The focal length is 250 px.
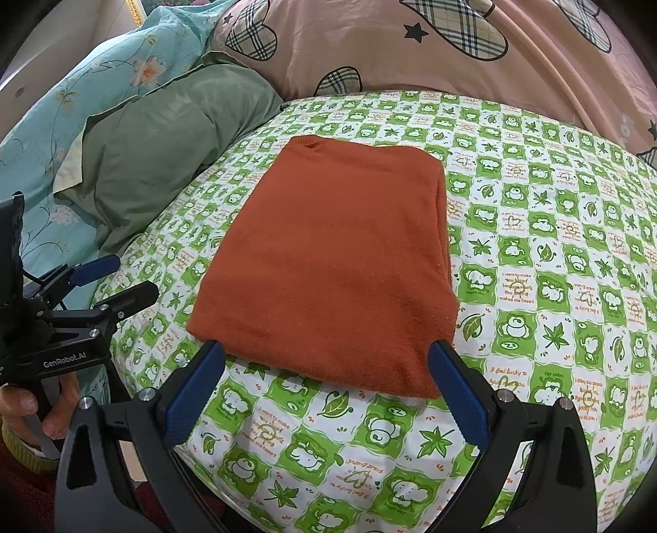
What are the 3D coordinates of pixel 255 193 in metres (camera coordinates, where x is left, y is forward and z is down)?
(0.088, 0.298, -0.097)

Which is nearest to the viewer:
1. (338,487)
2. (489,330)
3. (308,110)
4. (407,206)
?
(338,487)

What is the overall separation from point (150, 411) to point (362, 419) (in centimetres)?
15.2

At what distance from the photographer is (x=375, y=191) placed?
0.253m

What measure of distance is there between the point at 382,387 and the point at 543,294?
0.168m

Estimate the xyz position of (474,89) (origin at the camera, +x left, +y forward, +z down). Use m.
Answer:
(-0.283, 0.328, -0.348)

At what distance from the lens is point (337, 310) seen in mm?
188

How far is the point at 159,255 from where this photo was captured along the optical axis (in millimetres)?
356

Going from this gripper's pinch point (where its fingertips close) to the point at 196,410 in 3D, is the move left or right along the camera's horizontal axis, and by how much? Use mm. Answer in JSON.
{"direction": "left", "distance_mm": 53}

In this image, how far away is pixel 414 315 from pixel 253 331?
0.126 m

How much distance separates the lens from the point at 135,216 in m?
0.403

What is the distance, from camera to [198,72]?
449 millimetres

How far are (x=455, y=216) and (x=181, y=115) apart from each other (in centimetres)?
56.0

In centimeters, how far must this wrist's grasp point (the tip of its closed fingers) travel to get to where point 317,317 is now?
6.1

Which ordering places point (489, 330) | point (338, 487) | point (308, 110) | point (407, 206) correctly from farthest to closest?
1. point (308, 110)
2. point (407, 206)
3. point (489, 330)
4. point (338, 487)

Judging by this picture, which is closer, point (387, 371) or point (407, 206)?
point (387, 371)

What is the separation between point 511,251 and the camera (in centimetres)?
21.1

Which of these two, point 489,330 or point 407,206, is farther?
point 407,206

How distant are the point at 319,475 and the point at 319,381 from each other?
80 millimetres

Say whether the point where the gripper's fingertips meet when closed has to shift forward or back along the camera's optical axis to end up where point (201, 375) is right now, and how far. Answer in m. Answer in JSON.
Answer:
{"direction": "back", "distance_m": 0.039}

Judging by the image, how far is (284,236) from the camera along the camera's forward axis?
0.242 metres

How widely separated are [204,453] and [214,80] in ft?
2.343

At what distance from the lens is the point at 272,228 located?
0.826ft

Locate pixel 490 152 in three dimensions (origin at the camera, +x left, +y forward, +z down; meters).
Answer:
(-0.244, 0.287, -0.176)

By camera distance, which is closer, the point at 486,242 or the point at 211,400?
the point at 211,400

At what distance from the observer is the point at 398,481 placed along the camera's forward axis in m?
0.127

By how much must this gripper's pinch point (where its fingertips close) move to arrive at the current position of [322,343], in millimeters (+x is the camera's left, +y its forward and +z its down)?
(4, 50, 16)
